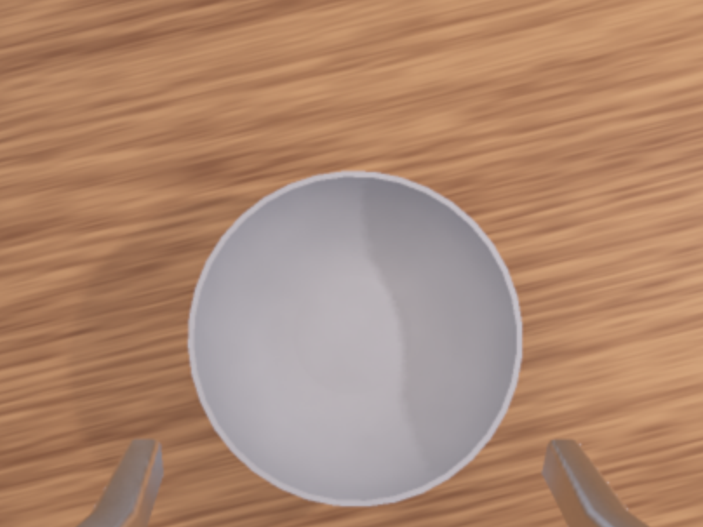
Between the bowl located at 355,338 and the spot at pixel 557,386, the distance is 12.4 centimetres.
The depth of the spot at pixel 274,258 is 37.0 centimetres.
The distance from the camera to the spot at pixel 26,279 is 38.0 centimetres.
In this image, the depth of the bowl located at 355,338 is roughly 37.9 centimetres.
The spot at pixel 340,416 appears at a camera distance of 37.2 centimetres.
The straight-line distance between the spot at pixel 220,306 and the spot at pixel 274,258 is 4.3 centimetres.
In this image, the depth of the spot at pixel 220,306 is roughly 35.3 centimetres.
